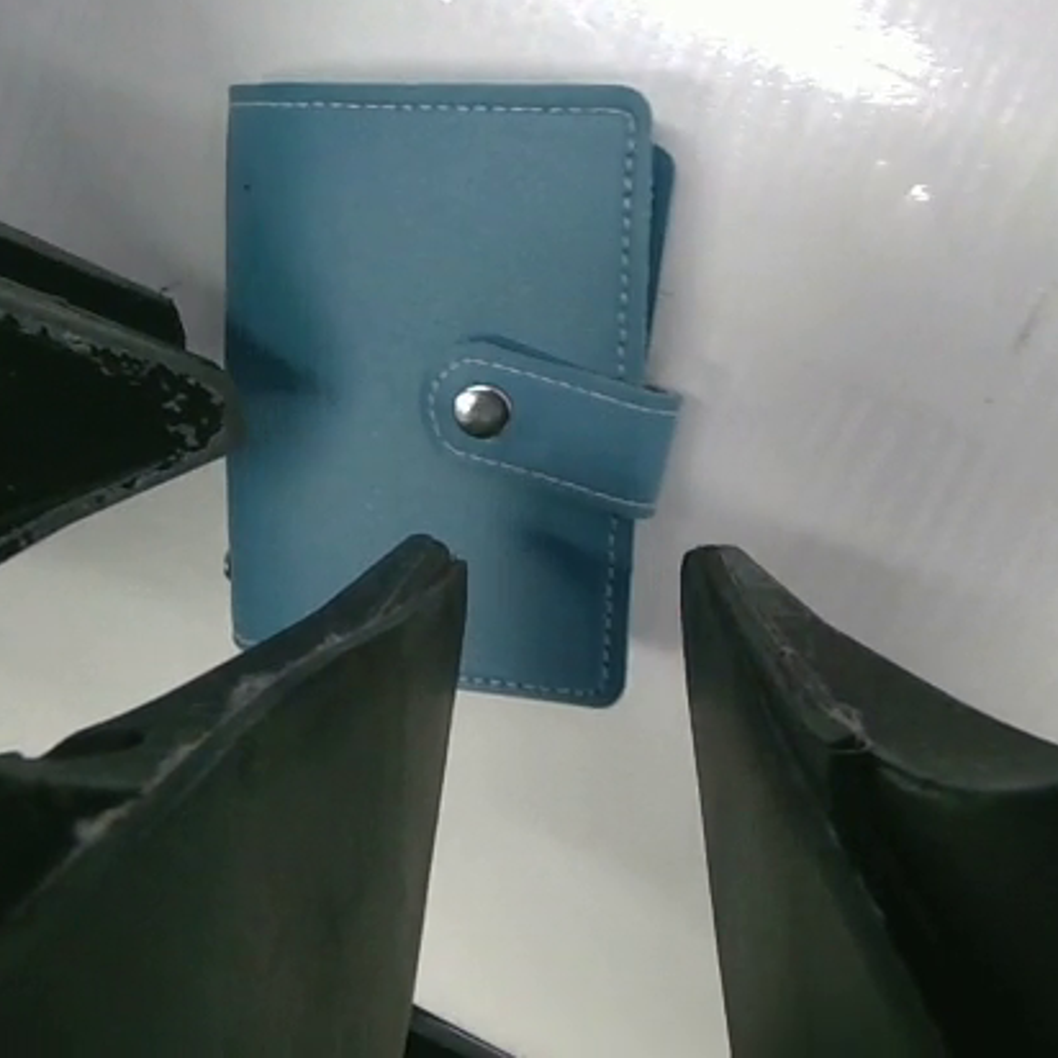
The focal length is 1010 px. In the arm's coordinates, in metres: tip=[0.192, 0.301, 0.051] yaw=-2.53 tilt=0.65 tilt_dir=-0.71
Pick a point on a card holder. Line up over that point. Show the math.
Card holder: at (448, 247)
Spot straight below the gripper: (602, 521)
Error right in the image ~ -0.026 m
Error up in the image ~ 0.046 m
Image right, in the arm's axes = (cos(yaw), sin(yaw)) = (cos(-2.53), sin(-2.53)) = (-0.819, -0.574)
Image up, in the arm's axes = (-sin(yaw), cos(yaw)) = (0.574, -0.819)
Move = error right * image right + error up * image up = -0.026 * (-0.819, -0.574) + 0.046 * (0.574, -0.819) = (0.048, -0.023) m
Target = tip + move = (0.192, 0.301) + (0.048, -0.023) = (0.240, 0.278) m
Length of the move = sqrt(0.048**2 + (-0.023)**2) = 0.053 m
Lined up already (within 0.02 m)? 0.053 >= 0.02, so no
